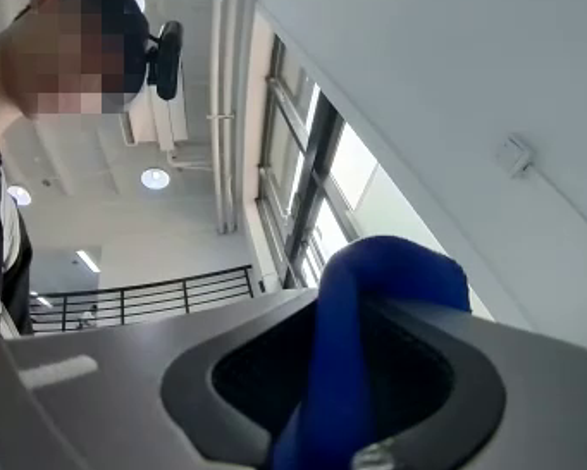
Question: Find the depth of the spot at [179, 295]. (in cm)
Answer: The depth is 485.8 cm.

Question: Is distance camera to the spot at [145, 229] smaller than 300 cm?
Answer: Nope

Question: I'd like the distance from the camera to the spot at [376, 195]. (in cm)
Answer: The spot at [376, 195] sits about 150.7 cm away.

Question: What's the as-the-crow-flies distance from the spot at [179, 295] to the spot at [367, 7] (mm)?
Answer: Looks like 5148 mm.

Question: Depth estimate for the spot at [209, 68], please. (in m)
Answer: 3.300 m.

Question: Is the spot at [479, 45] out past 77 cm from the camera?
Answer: Nope

